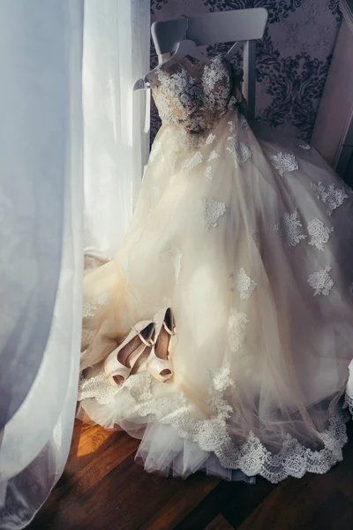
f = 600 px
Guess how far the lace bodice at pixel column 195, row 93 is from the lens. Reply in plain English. 2.14 m.
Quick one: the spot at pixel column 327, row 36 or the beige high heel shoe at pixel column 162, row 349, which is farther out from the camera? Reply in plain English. The more distant is the spot at pixel column 327, row 36.
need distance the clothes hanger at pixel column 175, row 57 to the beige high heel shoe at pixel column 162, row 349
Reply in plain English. My estimate is 1.04 m.
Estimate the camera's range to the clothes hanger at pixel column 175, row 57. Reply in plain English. Somewhere near 2.14 m.
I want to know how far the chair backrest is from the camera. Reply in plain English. Maybe 2.20 m.
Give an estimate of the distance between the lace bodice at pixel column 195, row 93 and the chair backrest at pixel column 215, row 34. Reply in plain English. 0.25 m
